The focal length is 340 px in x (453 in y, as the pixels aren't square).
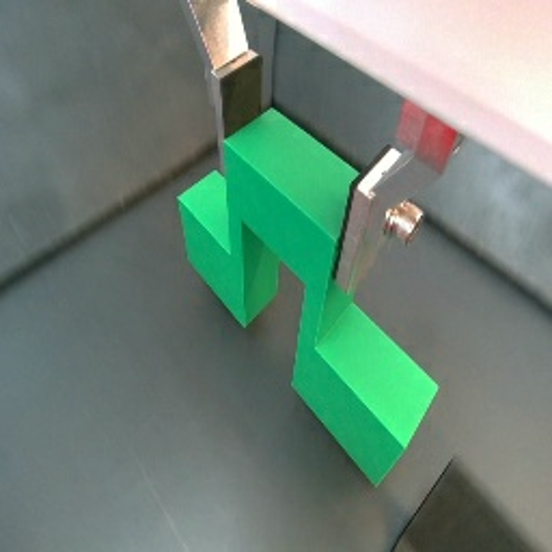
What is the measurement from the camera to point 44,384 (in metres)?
0.215

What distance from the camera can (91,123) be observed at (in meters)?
0.275

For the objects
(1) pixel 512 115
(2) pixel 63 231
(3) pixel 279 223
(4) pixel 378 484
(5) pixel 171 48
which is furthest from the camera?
(5) pixel 171 48

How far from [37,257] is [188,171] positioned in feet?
0.452

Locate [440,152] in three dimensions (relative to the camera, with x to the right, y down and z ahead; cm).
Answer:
(4.9, -2.7, 9.5)

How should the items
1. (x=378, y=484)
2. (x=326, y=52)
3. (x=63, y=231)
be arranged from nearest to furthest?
(x=378, y=484), (x=63, y=231), (x=326, y=52)

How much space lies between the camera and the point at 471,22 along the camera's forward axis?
0.189 ft

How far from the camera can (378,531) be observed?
0.178 metres

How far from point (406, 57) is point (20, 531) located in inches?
9.14

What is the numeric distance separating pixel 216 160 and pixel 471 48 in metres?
0.293

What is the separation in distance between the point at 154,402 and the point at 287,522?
97 mm

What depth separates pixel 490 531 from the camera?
0.490 feet

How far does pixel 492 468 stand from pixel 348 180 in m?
0.156

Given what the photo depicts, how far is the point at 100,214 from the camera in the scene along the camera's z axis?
0.927ft

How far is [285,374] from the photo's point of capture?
222mm

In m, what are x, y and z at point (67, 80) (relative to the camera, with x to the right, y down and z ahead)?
(-0.160, -0.118, 0.266)

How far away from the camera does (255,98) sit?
165 millimetres

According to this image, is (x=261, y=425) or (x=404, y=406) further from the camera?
(x=261, y=425)

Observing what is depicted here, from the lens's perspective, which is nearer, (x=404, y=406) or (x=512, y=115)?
(x=512, y=115)

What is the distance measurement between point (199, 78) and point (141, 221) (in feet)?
0.397

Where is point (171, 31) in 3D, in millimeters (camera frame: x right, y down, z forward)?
(-90, -171, 308)

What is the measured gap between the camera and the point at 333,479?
0.190m
